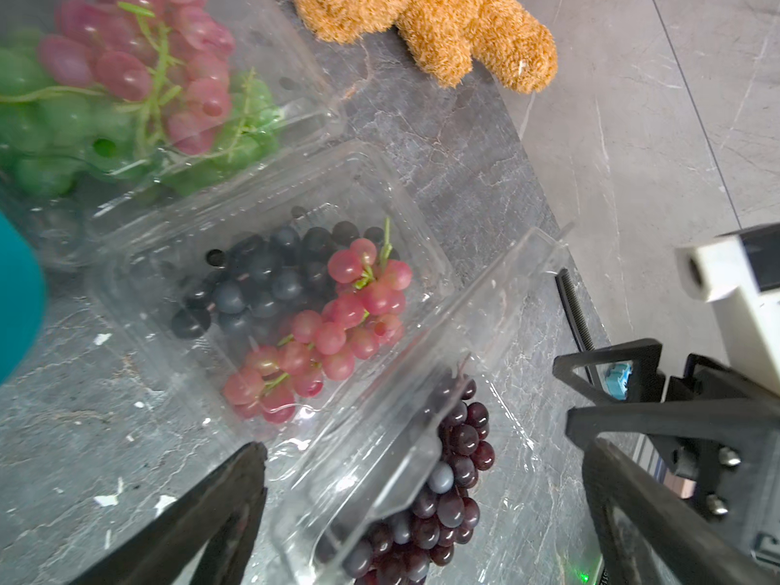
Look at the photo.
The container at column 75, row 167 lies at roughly 0.155 metres from the camera.
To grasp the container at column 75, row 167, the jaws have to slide left.
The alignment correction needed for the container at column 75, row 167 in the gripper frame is 0.167 metres to the left and 0.063 metres up.
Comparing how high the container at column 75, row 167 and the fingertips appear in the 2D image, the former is higher.
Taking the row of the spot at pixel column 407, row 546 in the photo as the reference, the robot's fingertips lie above it.
